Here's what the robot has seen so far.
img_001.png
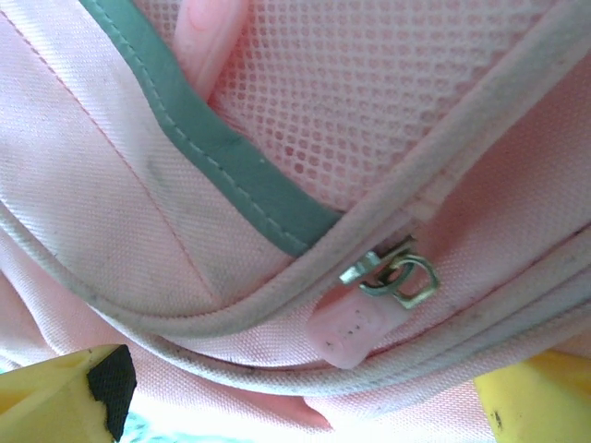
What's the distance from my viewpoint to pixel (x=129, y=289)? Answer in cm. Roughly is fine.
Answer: Roughly 9 cm.
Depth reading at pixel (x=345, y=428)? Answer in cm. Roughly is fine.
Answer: Roughly 10 cm.
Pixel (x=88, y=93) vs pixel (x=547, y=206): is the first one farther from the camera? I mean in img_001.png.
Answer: Yes.
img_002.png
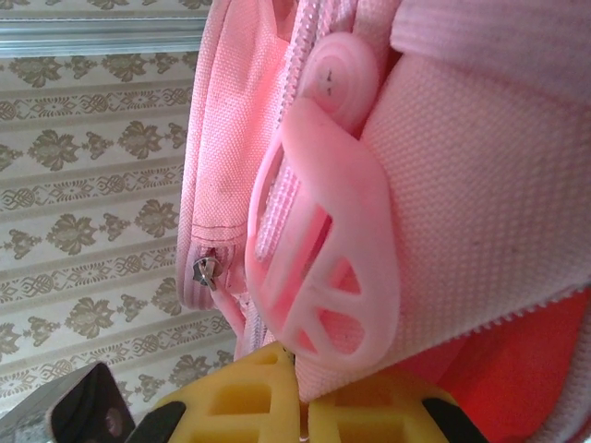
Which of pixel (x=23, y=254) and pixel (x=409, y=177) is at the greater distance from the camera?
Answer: Looks like pixel (x=23, y=254).
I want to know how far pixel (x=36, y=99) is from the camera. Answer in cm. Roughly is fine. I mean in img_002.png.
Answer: Its depth is about 58 cm.
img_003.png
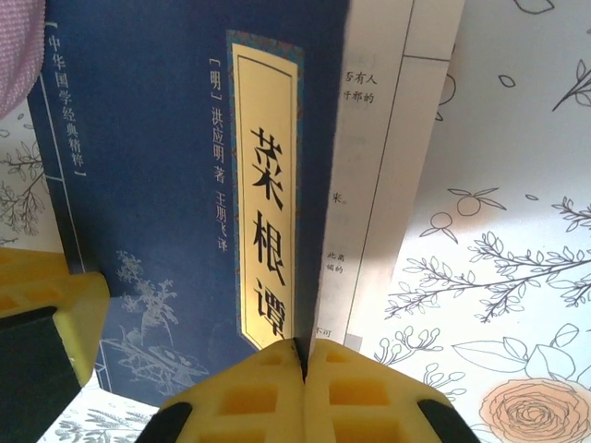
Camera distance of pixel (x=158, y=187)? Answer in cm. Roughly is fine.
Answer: Approximately 12 cm.
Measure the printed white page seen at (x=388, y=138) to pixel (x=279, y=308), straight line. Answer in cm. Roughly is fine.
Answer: Around 6 cm, point to point.
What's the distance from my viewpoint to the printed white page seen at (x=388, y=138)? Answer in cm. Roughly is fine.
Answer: The depth is 11 cm.
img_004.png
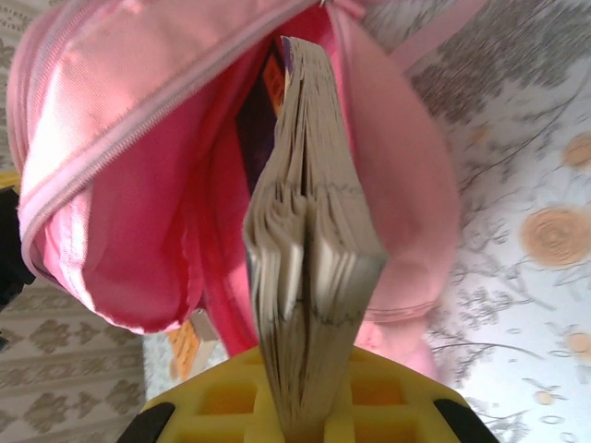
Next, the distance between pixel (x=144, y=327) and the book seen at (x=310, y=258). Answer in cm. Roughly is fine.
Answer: 23 cm or so.
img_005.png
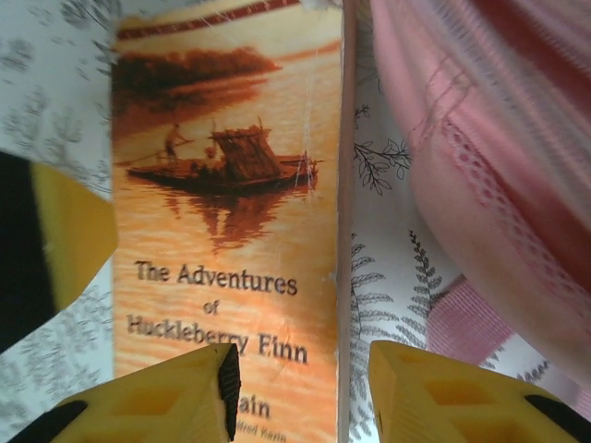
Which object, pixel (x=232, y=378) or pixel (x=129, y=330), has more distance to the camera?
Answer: Pixel (x=129, y=330), by depth.
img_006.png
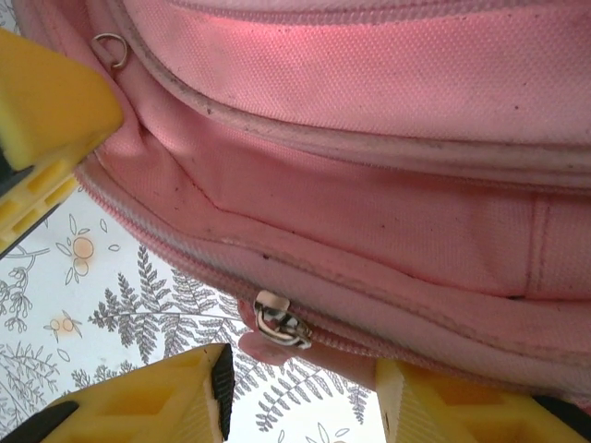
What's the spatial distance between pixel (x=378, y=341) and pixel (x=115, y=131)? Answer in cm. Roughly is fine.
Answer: 9 cm or so.
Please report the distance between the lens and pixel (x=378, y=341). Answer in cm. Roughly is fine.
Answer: 7 cm from the camera.
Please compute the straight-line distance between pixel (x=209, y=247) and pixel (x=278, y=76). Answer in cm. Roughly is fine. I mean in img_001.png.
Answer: Looks like 4 cm.
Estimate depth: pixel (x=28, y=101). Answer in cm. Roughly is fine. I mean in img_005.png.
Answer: Depth: 19 cm.
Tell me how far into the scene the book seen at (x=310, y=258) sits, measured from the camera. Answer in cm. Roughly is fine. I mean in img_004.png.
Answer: Depth: 5 cm.
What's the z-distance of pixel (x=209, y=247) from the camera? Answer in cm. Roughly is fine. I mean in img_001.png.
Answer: Close to 8 cm.
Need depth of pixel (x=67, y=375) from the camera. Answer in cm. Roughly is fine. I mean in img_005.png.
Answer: It's 19 cm away.
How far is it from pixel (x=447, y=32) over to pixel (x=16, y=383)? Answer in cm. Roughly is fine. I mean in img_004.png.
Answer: Best guess: 88 cm.
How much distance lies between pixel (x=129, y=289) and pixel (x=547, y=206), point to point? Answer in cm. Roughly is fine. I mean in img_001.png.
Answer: About 9 cm apart.
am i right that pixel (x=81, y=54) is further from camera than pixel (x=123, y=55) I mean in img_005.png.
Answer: Yes.
